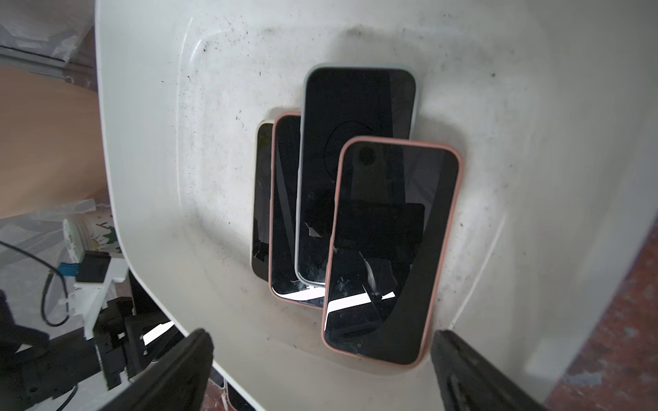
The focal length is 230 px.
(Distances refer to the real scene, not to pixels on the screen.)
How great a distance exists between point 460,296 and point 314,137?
14.3cm

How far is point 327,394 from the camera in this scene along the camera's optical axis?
177 mm

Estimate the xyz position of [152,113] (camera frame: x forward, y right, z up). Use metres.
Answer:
(0.245, -0.179, 0.092)

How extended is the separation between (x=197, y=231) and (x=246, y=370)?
0.586 feet

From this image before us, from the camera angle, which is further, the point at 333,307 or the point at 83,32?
the point at 83,32

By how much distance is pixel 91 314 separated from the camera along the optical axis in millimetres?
272

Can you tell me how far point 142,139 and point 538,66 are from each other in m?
0.327

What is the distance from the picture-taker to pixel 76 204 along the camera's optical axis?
0.358m

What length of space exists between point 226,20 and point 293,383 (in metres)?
0.303

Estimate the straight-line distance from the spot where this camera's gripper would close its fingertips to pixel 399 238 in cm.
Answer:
8.0

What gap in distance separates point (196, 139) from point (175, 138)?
0.89 inches

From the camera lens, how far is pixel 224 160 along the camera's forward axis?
0.854 ft

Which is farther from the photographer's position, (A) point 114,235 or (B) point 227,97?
(A) point 114,235

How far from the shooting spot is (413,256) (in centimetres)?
14.9

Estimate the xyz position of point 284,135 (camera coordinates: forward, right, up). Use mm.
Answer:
(175, -28, 50)

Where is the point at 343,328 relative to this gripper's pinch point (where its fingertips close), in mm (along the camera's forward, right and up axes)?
(78, 16, -34)

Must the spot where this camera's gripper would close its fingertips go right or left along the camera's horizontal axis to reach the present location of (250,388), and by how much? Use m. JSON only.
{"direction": "left", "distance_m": 0.055}

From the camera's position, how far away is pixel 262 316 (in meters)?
0.234

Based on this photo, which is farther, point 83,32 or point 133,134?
point 83,32

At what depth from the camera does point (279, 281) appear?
205mm

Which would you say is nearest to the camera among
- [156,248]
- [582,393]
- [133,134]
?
[582,393]

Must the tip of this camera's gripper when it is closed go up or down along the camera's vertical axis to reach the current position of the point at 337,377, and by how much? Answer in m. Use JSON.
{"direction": "down", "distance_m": 0.079}

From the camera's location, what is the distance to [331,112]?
152 millimetres

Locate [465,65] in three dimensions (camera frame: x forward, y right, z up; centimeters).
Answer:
(13.4, 8.4, 7.6)

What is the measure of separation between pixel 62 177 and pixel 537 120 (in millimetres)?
503

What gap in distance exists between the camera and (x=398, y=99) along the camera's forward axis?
141mm

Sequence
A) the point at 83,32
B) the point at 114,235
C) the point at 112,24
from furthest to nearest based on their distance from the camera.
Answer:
1. the point at 83,32
2. the point at 114,235
3. the point at 112,24
